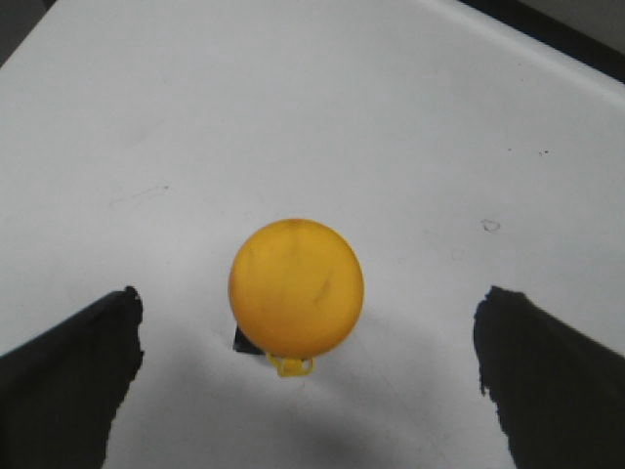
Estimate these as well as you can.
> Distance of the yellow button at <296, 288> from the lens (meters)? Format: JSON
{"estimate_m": 0.132}
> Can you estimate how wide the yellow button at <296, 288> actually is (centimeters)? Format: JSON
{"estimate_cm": 3.7}
